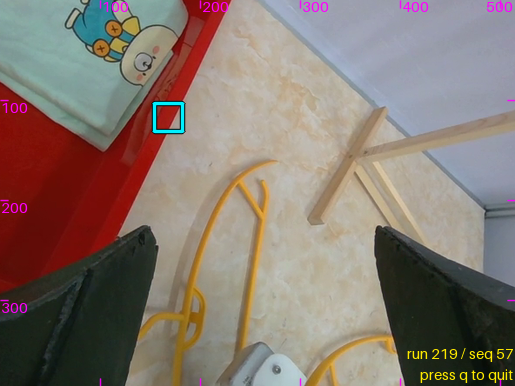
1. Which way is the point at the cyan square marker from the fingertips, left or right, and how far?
left by 8.1 centimetres
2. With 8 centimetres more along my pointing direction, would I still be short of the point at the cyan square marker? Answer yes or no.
yes
